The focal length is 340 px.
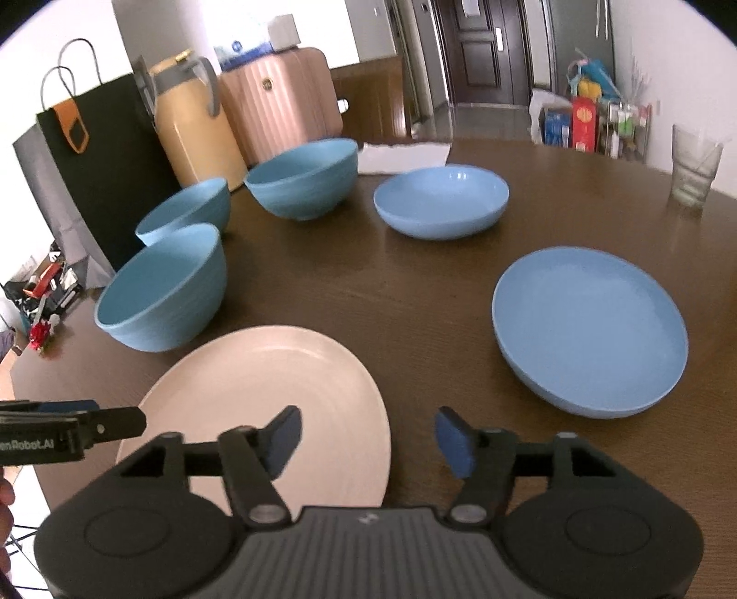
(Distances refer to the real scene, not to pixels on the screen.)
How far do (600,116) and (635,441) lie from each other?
1.975m

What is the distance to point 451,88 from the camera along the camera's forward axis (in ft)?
12.091

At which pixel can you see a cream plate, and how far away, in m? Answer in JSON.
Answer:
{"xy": [276, 396], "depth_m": 0.225}

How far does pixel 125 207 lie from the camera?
0.440 m

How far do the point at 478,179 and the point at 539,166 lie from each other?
158mm

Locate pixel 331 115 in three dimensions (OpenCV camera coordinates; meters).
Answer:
(-0.076, -0.437, 0.587)

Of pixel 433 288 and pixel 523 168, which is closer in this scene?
pixel 433 288

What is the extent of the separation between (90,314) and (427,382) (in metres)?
0.530

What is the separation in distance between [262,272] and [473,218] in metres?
0.224

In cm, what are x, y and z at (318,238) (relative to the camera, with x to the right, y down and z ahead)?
(-5.9, -10.7, 37.7)

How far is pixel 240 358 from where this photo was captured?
0.249m

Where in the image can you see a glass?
(693, 167)

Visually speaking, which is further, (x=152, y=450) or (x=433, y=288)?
(x=433, y=288)

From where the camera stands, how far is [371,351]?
0.815 ft

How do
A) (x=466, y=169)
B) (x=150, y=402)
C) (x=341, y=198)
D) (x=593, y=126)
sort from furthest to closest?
(x=593, y=126), (x=341, y=198), (x=466, y=169), (x=150, y=402)

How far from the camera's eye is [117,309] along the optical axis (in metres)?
0.285

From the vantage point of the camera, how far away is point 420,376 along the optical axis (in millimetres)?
225

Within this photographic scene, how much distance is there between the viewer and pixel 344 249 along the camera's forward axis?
34.9cm

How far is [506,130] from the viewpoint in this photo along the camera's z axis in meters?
2.853
